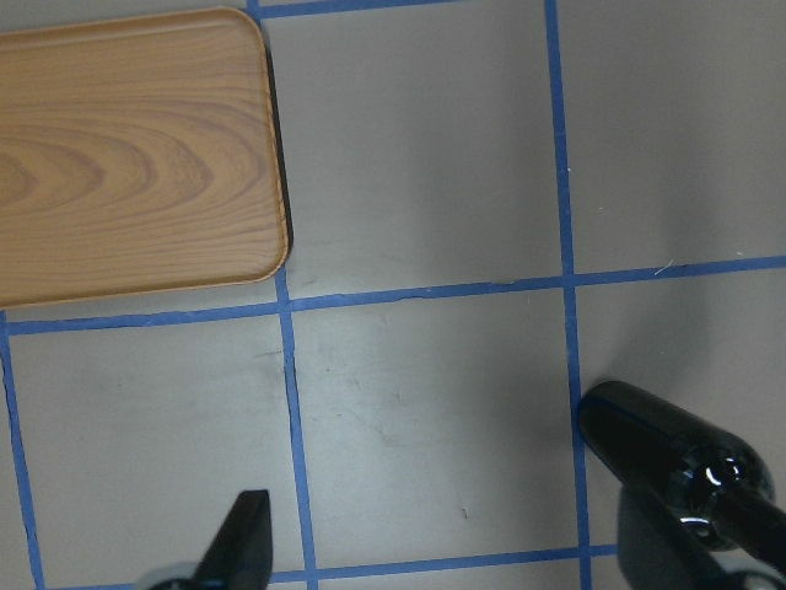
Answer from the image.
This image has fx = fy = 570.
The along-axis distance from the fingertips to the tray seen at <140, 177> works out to 33 centimeters.
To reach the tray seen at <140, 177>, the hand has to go left.
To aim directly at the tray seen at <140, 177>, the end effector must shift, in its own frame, up.
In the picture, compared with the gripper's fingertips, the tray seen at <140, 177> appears higher.
